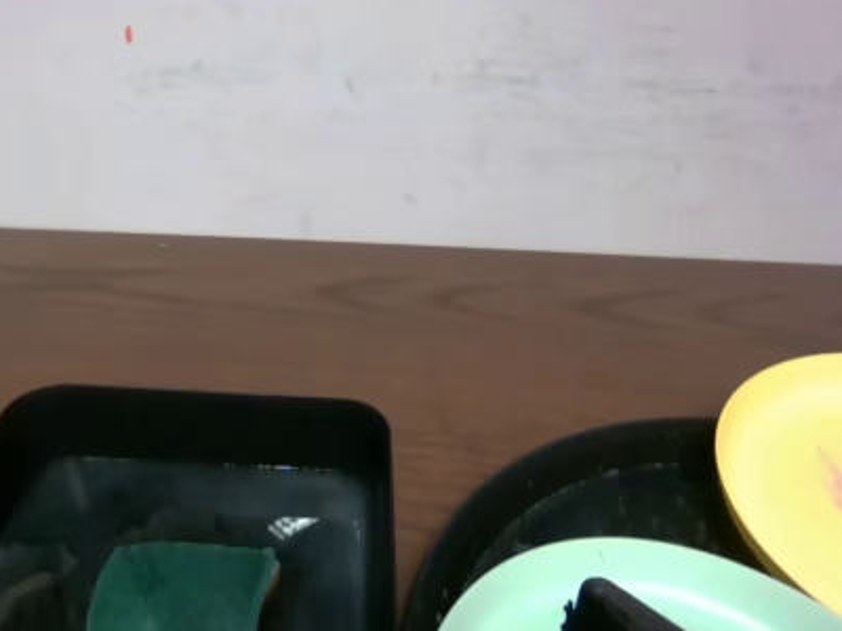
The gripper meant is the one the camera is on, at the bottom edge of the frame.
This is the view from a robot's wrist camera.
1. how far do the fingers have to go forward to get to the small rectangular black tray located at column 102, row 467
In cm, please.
23 centimetres
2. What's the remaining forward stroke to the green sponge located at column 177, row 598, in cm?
12 centimetres
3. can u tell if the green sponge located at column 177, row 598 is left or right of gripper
left
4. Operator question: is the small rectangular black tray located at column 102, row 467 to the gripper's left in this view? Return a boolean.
true
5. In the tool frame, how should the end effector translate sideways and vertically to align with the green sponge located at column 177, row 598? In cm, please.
left: 5 centimetres / down: 11 centimetres
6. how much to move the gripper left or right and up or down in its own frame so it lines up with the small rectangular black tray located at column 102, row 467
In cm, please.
left: 11 centimetres / down: 13 centimetres
